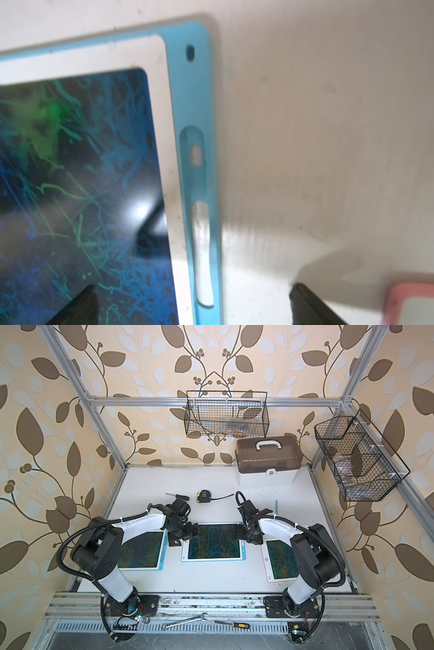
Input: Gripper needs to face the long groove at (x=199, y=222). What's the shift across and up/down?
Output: Right by 0.2 inches and up by 1.1 inches.
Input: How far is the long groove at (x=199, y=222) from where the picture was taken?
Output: 3.8 inches.
